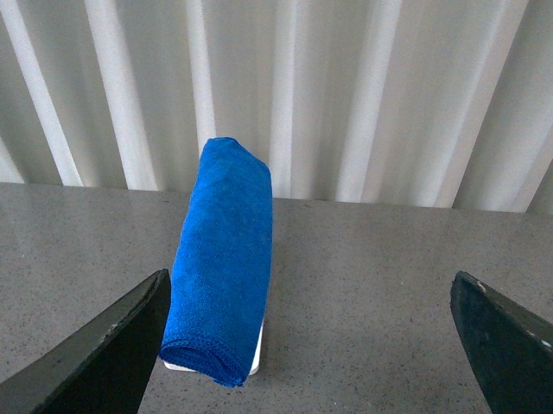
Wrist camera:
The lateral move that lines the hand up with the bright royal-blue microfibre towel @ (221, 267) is 5.7 cm left.
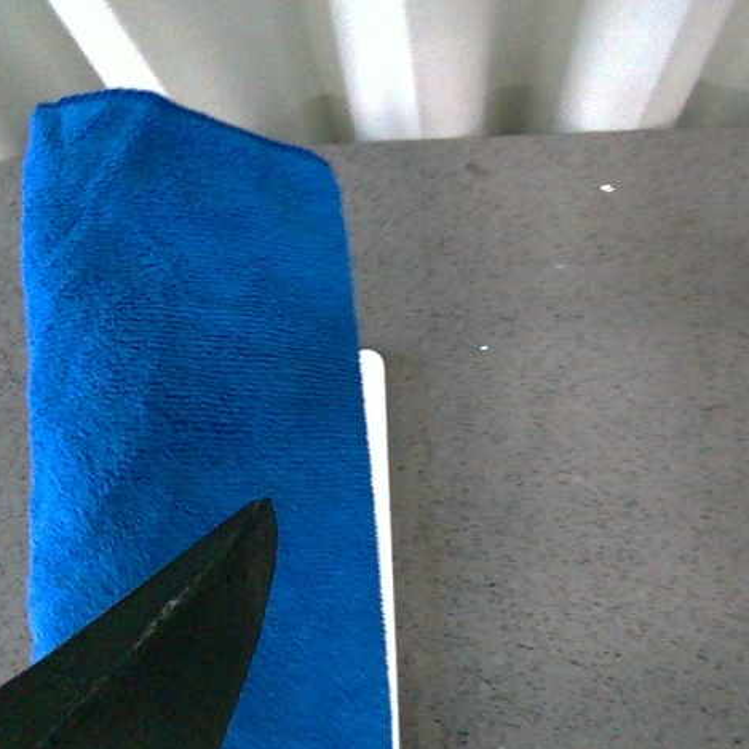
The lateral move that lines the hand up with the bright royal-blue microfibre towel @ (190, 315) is 10.0 cm left.
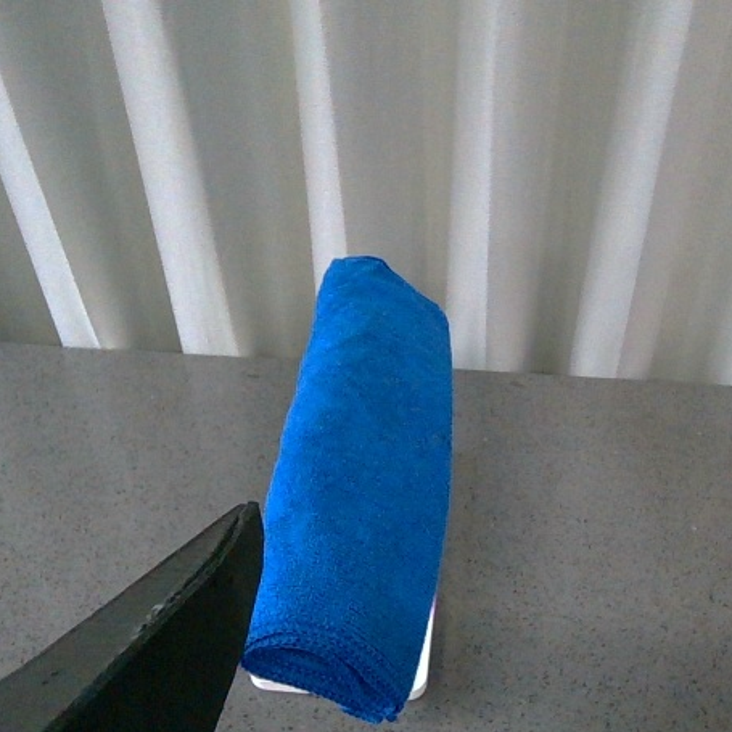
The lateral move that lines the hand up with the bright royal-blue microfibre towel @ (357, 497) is 5.7 cm left.
